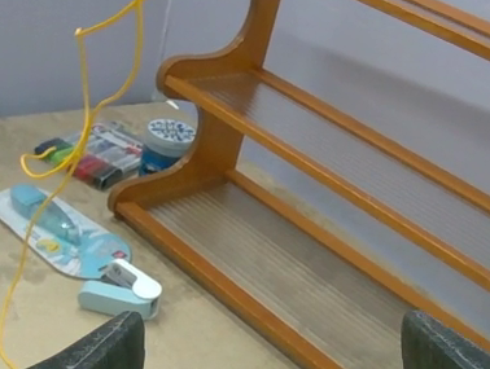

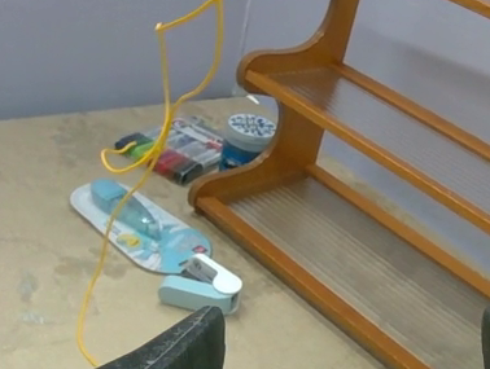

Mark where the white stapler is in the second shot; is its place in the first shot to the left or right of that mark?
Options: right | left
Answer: left
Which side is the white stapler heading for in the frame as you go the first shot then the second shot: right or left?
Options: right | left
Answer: right
